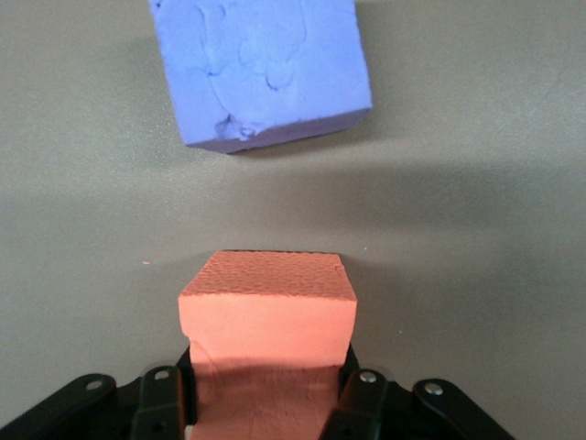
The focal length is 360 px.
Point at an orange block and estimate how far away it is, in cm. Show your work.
Pixel: (267, 316)
Edges: (190, 345), (348, 345)
Size in the image = 348 − 190 = 158 px
True size ≈ 5.5 cm
Distance from the camera = focal length × true size ÷ size in the image = 360 × 5.5 ÷ 158 = 12.5 cm
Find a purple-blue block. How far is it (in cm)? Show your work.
Pixel: (263, 72)
Edges: (168, 80), (360, 44)
Size in the image = √((360 − 168)² + (80 − 44)²) = 195 px
True size ≈ 5.9 cm
Distance from the camera = focal length × true size ÷ size in the image = 360 × 5.9 ÷ 195 = 10.9 cm
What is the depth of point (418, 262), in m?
0.175
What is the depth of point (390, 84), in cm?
16.3
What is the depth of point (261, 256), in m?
0.168
